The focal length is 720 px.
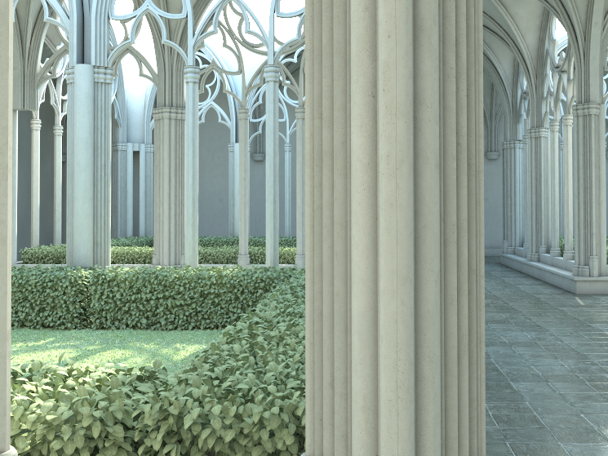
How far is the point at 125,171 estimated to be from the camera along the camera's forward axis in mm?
24370

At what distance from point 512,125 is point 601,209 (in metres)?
8.45

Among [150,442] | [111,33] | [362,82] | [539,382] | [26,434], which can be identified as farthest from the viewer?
[111,33]

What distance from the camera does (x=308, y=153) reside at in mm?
2864

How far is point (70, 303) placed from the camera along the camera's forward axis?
10.6 metres

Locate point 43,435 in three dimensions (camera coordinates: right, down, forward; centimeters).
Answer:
(-118, 94, 339)

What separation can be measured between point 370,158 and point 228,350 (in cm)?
240

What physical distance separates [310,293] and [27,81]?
50.3ft

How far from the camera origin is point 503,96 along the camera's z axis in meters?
23.3

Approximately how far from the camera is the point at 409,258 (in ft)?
8.39

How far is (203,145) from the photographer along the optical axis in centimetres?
2901

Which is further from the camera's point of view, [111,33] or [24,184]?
[24,184]

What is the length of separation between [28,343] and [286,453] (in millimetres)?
7147

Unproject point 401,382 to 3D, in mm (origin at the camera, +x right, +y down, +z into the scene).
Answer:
(342, 545, 2559)

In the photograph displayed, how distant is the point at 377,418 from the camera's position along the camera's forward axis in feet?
8.72

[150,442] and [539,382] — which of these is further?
[539,382]

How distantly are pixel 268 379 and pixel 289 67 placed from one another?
80.9ft

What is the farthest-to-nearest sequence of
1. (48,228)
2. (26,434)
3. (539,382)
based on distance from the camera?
(48,228) > (539,382) > (26,434)

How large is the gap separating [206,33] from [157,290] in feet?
13.4

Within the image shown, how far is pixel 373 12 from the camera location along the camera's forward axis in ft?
8.61

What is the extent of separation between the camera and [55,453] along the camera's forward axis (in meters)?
3.34

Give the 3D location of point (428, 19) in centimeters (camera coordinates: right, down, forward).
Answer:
(46, -76, 261)

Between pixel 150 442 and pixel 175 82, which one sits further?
pixel 175 82
